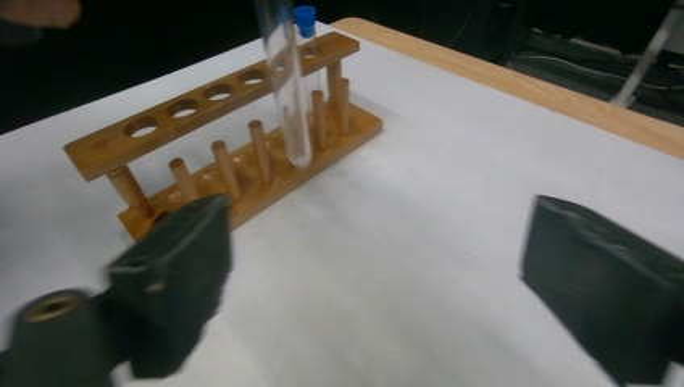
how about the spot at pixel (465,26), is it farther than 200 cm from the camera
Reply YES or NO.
NO

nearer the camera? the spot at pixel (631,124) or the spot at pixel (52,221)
Comparing the spot at pixel (631,124) and the spot at pixel (52,221), the smaller distance from the camera belongs to the spot at pixel (52,221).

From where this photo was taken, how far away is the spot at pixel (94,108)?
The camera's distance to the spot at pixel (94,108) comes out to 40.8 cm.

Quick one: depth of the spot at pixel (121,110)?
Seen from the camera, the spot at pixel (121,110) lies at a depth of 40.3 cm.

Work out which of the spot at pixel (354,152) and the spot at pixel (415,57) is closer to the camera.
Checking the spot at pixel (354,152) against the spot at pixel (415,57), the one with less depth is the spot at pixel (354,152).

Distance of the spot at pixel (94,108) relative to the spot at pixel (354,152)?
The Euclidean distance from the spot at pixel (354,152) to the spot at pixel (94,108) measures 31.5 cm.

